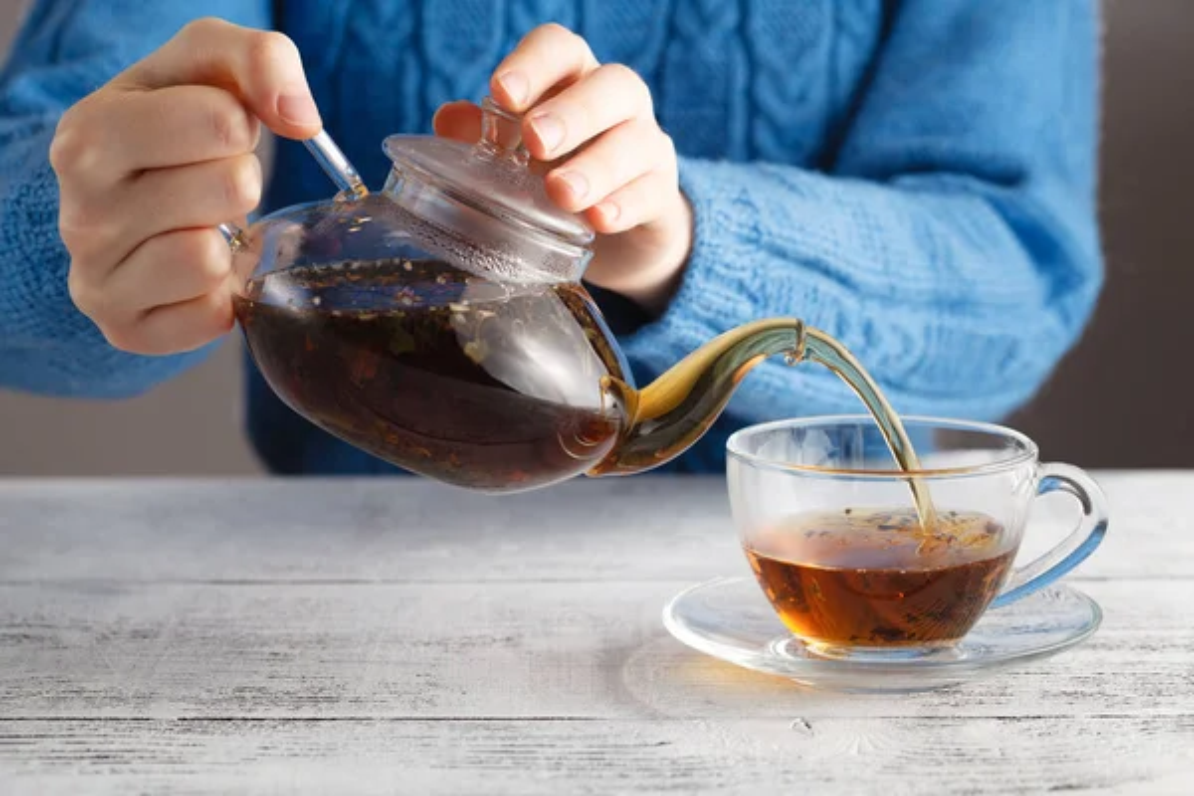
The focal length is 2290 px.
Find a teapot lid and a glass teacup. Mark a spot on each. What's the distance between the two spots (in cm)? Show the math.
Teapot lid: pixel (490, 176), depth: about 71.4 cm
Glass teacup: pixel (880, 536), depth: about 75.0 cm
Gap across the image: about 17.0 cm
Depth gap = 75.0 - 71.4 = 3.6 cm
Total distance = sqrt(gap across the image^2 + depth gap^2) = sqrt(17.0^2 + 3.6^2) = 17.4 cm
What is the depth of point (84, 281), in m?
0.810
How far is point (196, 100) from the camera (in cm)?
73.3
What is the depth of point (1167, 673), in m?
0.754
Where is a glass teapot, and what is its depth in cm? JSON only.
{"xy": [464, 323], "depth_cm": 71.1}
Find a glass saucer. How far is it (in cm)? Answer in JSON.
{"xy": [783, 653], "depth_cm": 75.2}
